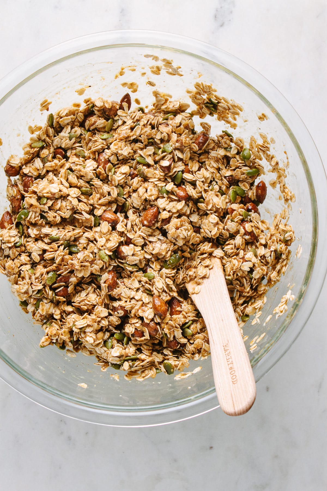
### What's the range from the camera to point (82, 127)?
54.0 cm

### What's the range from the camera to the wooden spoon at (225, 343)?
48.3 cm

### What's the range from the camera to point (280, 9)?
60.1 cm

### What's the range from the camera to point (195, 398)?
51.2 cm

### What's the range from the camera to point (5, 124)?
53.2 cm

